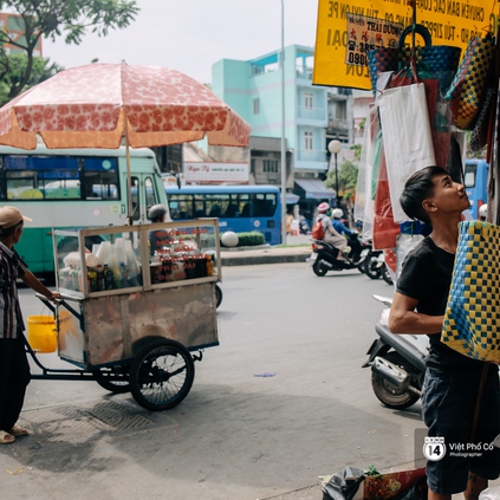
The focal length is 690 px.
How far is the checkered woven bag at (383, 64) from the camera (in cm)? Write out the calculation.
Opposite edges: (375, 48), (375, 94)
True size ~ 23.3 cm
Size in pixels = 94 - 48 = 46 px
Distance from the camera = focal length * true size / size in pixels = 690 * 23.3 / 46 = 349.5 cm
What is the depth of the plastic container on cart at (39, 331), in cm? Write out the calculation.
Opposite edges: (41, 314), (41, 353)
True size ~ 29.5 cm
Size in pixels = 353 - 314 = 39 px
Distance from the camera = focal length * true size / size in pixels = 690 * 29.5 / 39 = 521.9 cm
